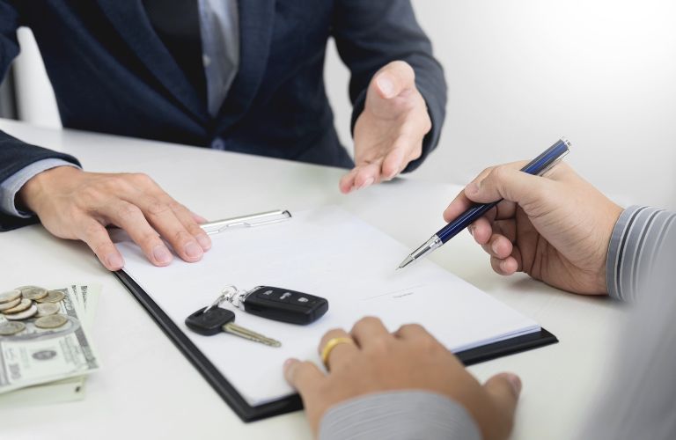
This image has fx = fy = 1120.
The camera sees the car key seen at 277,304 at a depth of 72.4 centimeters.
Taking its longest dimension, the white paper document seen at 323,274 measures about 28.8 centimeters.
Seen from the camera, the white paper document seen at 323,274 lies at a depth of 79.3 centimeters.
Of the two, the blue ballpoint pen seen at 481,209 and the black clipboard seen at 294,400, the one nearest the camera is the black clipboard.
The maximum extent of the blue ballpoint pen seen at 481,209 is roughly 15.5 centimeters.
